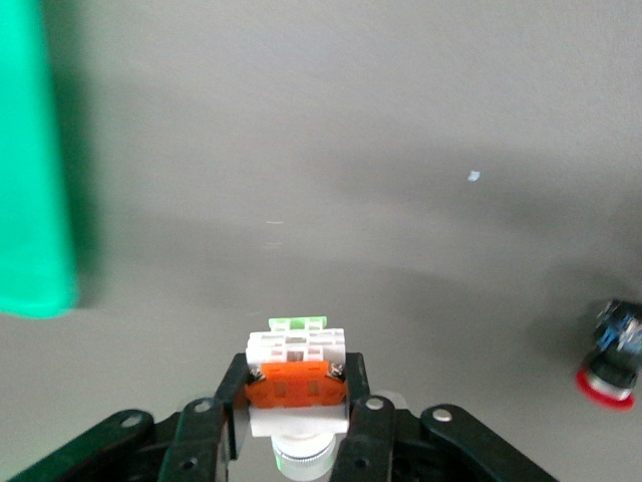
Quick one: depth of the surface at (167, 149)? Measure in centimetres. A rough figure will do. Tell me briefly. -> Along the camera's viewing axis, the surface at (167, 149) is 27 cm out.
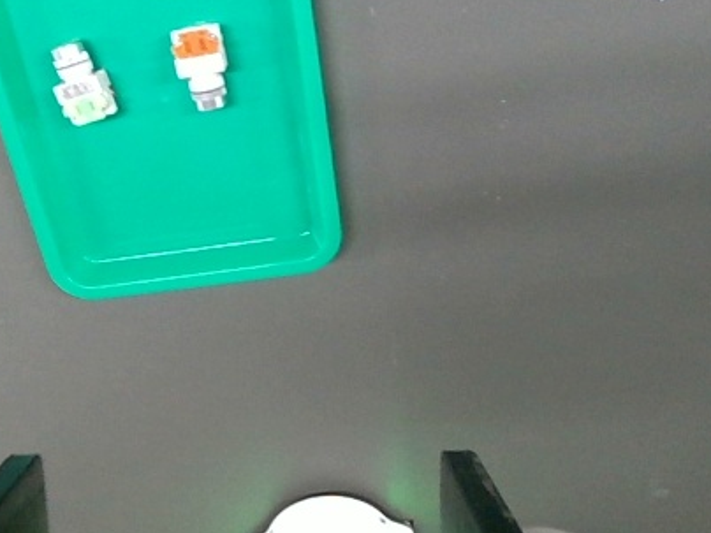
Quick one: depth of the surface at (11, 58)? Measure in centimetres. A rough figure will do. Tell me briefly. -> Along the camera's viewing axis, the surface at (11, 58) is 52 cm out.
